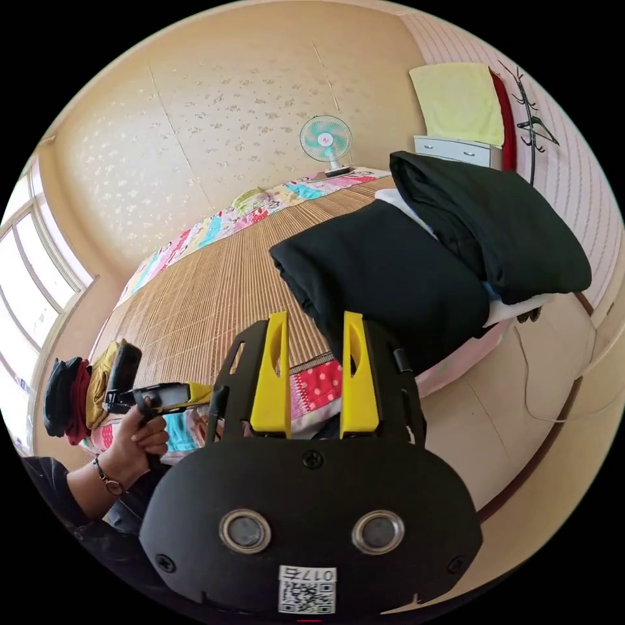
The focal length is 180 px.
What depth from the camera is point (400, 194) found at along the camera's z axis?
0.806ft

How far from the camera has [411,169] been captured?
0.231 metres

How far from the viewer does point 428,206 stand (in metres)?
0.208

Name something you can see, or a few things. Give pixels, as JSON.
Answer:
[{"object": "mat", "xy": [215, 293]}]
